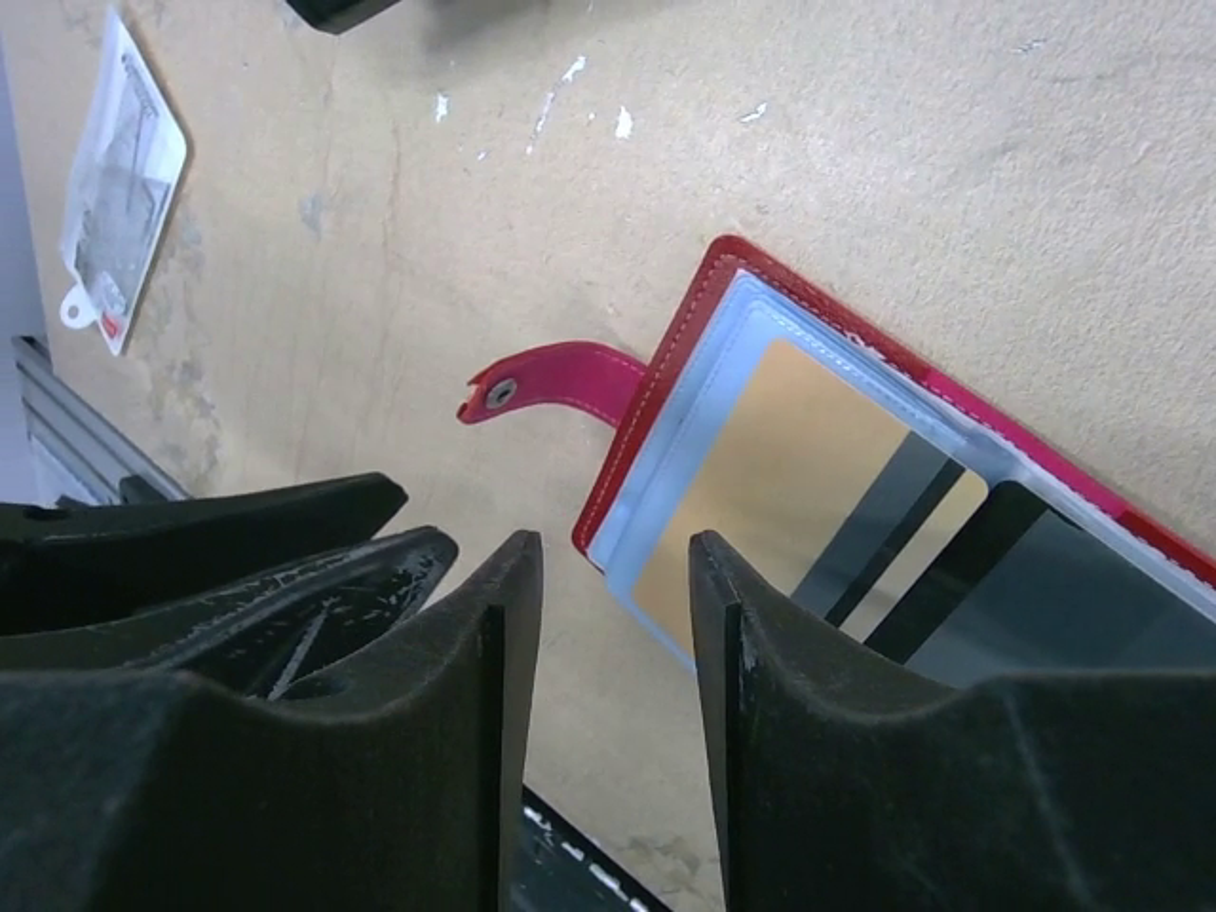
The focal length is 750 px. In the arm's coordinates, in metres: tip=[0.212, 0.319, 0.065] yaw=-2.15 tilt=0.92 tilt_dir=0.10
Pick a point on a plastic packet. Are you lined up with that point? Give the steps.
Plastic packet: at (128, 166)
Where the gripper would land if lowered straight down: (722, 502)
Error right in the image ≈ -0.337 m
Error up in the image ≈ 0.112 m
Image right, in the arm's axes = (cos(yaw), sin(yaw)) = (cos(-2.15), sin(-2.15)) = (-0.547, -0.837)
Image up, in the arm's axes = (-sin(yaw), cos(yaw)) = (0.837, -0.547)
Move = error right × image right + error up × image up = -0.337 × (-0.547, -0.837) + 0.112 × (0.837, -0.547) = (0.278, 0.221) m
Goal = tip + move = (0.212, 0.319) + (0.278, 0.221) = (0.490, 0.540) m
Distance to move = √(0.278² + 0.221²) = 0.355 m
Lined up (within 0.02 m)? 0.355 ≥ 0.02, so no
